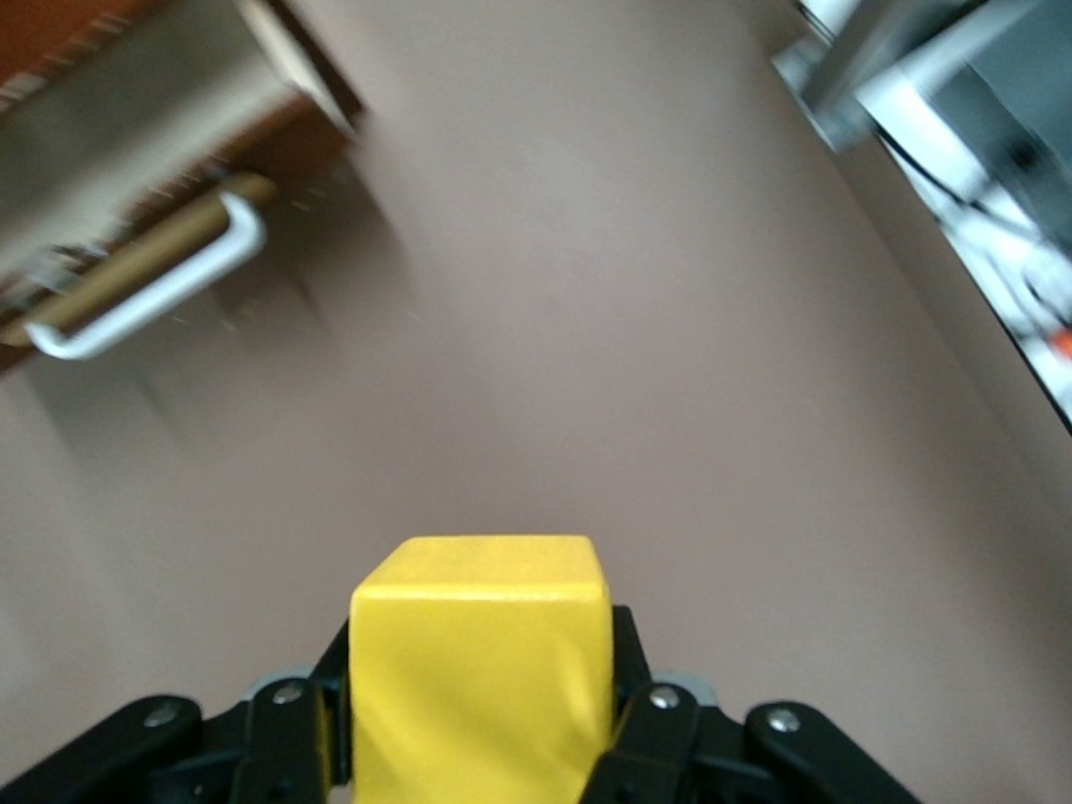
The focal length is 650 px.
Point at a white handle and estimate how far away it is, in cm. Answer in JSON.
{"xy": [243, 238], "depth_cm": 41.1}
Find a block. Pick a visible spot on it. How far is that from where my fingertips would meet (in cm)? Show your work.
Where the fingertips would meet: at (497, 640), depth ~ 16.4 cm
Block: at (481, 649), depth ~ 12.6 cm
Forward = object depth - fingertip depth = 12.6 - 16.4 = -3.8 cm
Right of the fingertips ~ -0.1 cm
Down from the fingertips ~ -1.2 cm
Straight-line distance = sqrt(forward**2 + right**2 + down**2) = sqrt((-3.8)**2 + (-0.1)**2 + (-1.2)**2) = 4.0 cm
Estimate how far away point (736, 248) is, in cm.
54.7
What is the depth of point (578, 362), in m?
0.556
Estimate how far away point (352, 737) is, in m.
0.129
